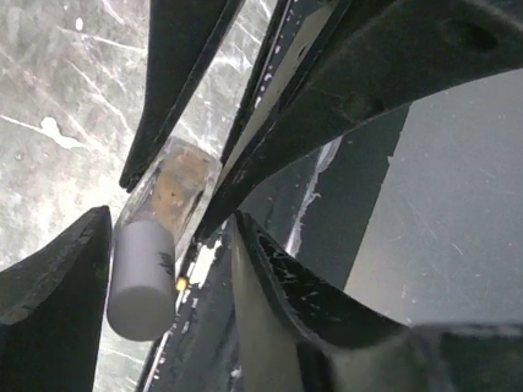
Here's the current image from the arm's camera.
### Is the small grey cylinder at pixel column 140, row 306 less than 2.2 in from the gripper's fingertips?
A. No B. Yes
B

